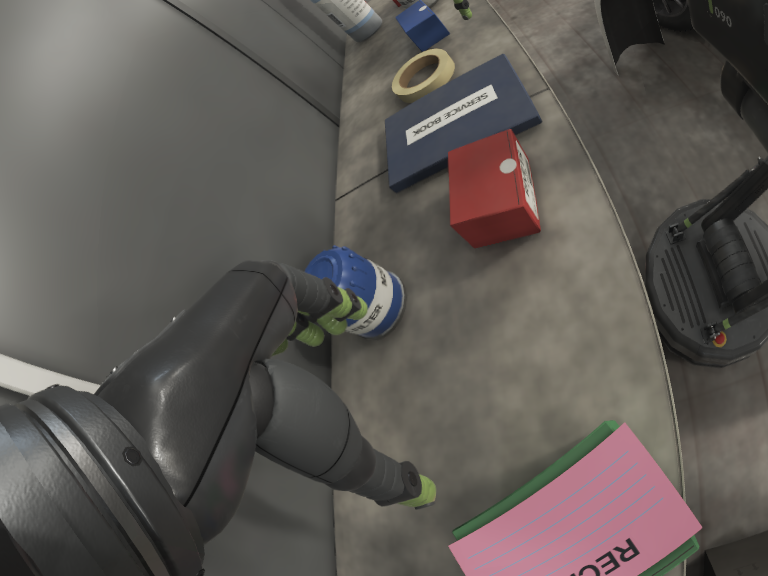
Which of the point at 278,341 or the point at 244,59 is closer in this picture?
the point at 278,341

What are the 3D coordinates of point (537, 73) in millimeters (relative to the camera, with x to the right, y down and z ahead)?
(188, -262, 366)

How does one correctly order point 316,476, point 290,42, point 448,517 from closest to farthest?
1. point 316,476
2. point 448,517
3. point 290,42

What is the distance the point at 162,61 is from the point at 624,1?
1972mm

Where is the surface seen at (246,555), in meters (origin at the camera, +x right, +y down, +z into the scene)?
(-0.125, 0.243, 0.253)

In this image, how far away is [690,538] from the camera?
0.104m

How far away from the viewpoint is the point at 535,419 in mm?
260

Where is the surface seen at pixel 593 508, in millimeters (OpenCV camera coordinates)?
(109, 114, 143)

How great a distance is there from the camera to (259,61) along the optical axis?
477 millimetres

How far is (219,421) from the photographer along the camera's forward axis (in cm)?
7.1

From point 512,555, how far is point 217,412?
0.185m

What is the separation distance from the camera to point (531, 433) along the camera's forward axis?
0.257 m

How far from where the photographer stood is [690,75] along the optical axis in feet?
3.667

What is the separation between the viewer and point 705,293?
778 mm

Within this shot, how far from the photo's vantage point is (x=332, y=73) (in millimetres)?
664

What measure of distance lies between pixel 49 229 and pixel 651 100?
2045mm

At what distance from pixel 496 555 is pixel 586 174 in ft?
1.039

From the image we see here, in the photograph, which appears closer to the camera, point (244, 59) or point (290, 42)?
point (244, 59)

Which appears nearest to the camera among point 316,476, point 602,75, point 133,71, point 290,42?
point 316,476

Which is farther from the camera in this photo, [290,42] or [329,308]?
[290,42]

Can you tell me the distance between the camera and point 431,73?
1.627 feet

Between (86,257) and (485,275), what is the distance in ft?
1.166

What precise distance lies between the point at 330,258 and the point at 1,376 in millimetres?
294
